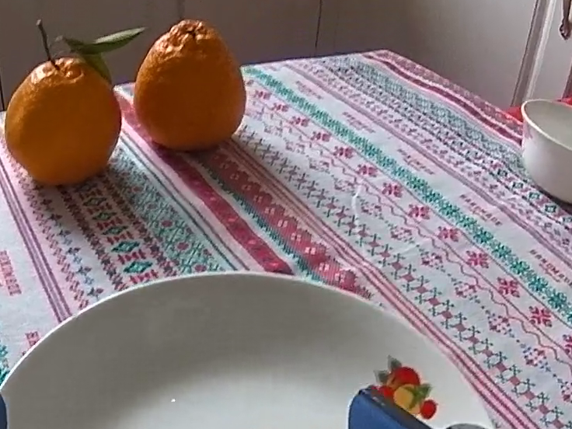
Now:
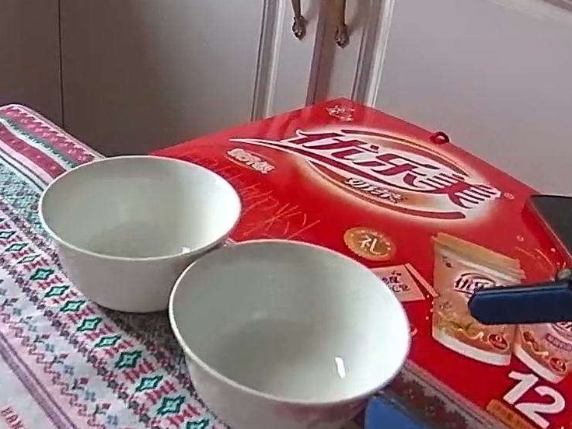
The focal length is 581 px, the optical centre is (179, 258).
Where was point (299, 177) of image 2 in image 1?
out of view
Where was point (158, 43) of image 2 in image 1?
[428, 24]
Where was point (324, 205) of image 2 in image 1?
out of view
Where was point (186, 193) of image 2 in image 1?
out of view
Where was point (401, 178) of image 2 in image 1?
out of view
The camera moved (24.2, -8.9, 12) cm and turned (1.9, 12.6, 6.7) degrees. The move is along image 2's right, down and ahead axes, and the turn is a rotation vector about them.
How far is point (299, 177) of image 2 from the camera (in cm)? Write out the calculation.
Match in image 1: out of view, so can't triangulate
Estimated depth ≈ 47.9 cm
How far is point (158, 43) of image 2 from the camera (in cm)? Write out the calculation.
Match in image 1: (428, 24)
Lens distortion: too large to triangulate
Estimated depth ≈ 97.0 cm
